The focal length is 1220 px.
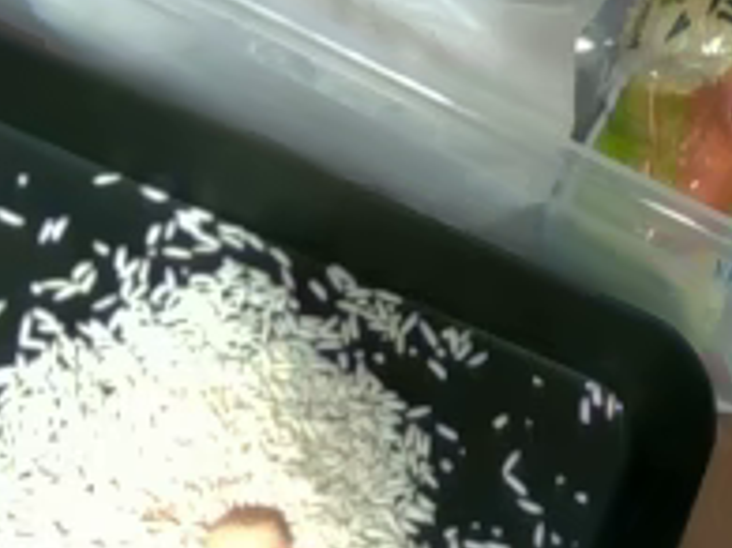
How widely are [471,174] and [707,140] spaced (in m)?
0.078

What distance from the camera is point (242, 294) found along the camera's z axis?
321mm

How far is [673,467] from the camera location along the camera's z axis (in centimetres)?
30.4

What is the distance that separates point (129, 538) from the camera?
30.3 cm

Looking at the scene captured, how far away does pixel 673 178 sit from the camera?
317 mm

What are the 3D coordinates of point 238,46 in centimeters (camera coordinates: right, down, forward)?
(-2.5, -4.7, 26.7)

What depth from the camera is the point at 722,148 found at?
0.313 metres

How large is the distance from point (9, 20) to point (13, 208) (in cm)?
4.5

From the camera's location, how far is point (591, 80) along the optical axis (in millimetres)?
320

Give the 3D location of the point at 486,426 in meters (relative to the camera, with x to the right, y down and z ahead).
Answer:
(0.032, 0.040, 0.318)

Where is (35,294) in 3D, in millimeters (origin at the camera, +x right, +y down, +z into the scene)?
(-79, 6, 317)

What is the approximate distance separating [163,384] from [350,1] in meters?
0.105

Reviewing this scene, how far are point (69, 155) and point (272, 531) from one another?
10.8 centimetres

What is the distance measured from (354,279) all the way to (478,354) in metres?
0.038

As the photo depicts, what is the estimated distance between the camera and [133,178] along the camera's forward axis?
32.6 cm

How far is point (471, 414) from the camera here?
0.318m

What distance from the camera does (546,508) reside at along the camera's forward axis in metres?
0.314

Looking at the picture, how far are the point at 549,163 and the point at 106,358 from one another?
0.128m
